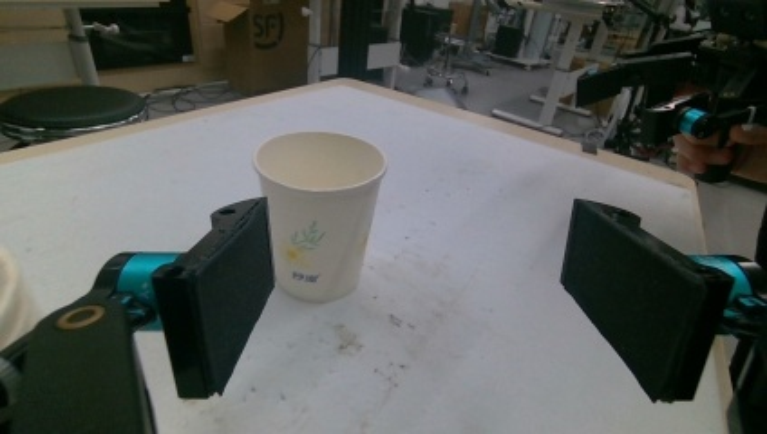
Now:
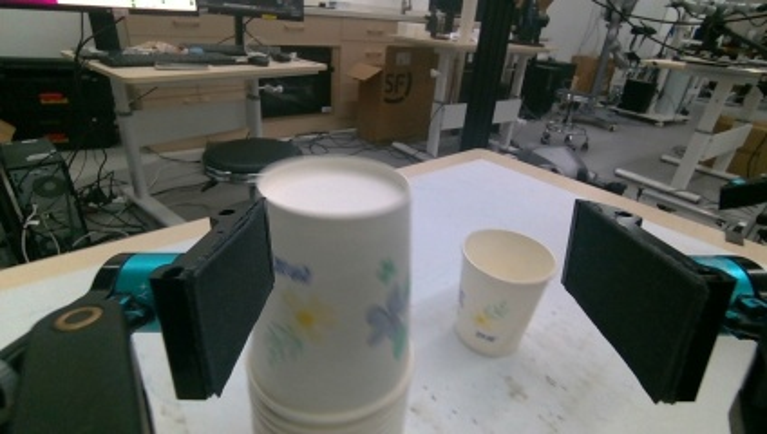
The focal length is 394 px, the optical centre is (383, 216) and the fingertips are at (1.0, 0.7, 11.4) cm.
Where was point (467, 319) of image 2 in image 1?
[278, 257]
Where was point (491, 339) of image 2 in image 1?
[312, 278]
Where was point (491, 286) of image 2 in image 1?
[293, 204]
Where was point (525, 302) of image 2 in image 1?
[346, 219]
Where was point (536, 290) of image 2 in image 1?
[359, 200]
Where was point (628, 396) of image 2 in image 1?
[487, 321]
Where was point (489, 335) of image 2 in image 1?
[308, 274]
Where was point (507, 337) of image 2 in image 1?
[333, 272]
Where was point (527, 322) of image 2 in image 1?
[361, 249]
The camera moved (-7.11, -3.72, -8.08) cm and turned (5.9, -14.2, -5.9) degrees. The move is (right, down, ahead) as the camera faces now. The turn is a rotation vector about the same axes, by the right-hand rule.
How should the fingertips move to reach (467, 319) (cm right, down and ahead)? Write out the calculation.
Match in image 1: (278, 257)
Lens distortion: small
With the camera's turn undone = (278, 257) rotated by (-5.9, 14.2, 5.9) degrees = (372, 291)
Disparity in x = 372 − 467 = -95 px
Pixels from centre = 372 − 383 = -11 px
Depth = (focal length × move right − pixels from centre × move ahead) ÷ disparity = (394 × (-7.11) − (-11) × (-8.08)) ÷ (-95) = (-2801.34 − 88.88) ÷ (-95) = -2890.22 ÷ (-95) = 30.4 cm
Right of the camera = (x − centre x) × depth ÷ focal length = (467 − 383) × 30.4 ÷ 394 = 6.5 cm
Down from the camera = (y − centre y) × depth ÷ focal length = (319 − 216) × 30.4 ÷ 394 = 7.9 cm
From the fingertips = (right, down, depth) − fingertips = (6.5, 7.9, 30.4) − (1.0, 0.7, 11.4) = (5.5, 7.2, 19.0) cm
Is that point where the fingertips would close? no
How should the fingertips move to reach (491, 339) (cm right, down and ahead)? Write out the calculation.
Match in image 1: (312, 278)
Lens distortion: small
With the camera's turn undone = (312, 278) rotated by (-5.9, 14.2, 5.9) degrees = (402, 317)
Disparity in x = 402 − 491 = -89 px
Pixels from centre = 402 − 383 = 19 px
Depth = (focal length × move right − pixels from centre × move ahead) ÷ disparity = (394 × (-7.11) − 19 × (-8.08)) ÷ (-89) = (-2801.34 − (-153.52)) ÷ (-89) = -2647.82 ÷ (-89) = 29.8 cm
Right of the camera = (x − centre x) × depth ÷ focal length = (491 − 383) × 29.8 ÷ 394 = 8.2 cm
Down from the camera = (y − centre y) × depth ÷ focal length = (339 − 216) × 29.8 ÷ 394 = 9.3 cm
From the fingertips = (right, down, depth) − fingertips = (8.2, 9.3, 29.8) − (1.0, 0.7, 11.4) = (7.2, 8.6, 18.4) cm
Is that point where the fingertips would close? no
